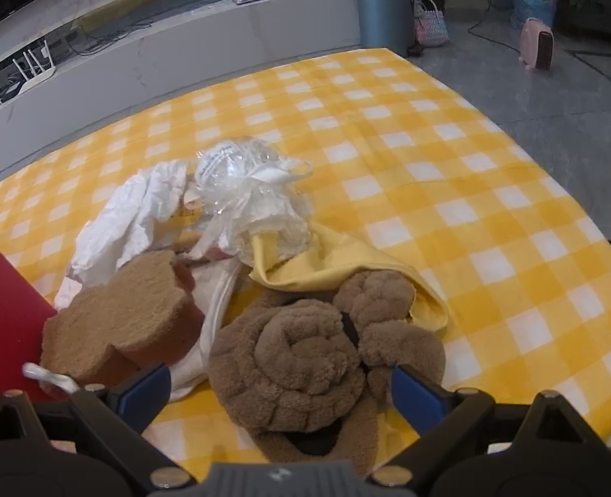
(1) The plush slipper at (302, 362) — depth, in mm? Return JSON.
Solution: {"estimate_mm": 163}
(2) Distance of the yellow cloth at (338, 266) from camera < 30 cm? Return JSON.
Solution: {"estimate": true}
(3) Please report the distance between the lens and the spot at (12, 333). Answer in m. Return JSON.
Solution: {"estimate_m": 0.184}
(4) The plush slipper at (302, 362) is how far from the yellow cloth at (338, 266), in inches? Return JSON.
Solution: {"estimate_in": 2.7}
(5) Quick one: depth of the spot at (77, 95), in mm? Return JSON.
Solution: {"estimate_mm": 1357}
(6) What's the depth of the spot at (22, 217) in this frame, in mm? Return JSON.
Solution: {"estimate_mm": 384}
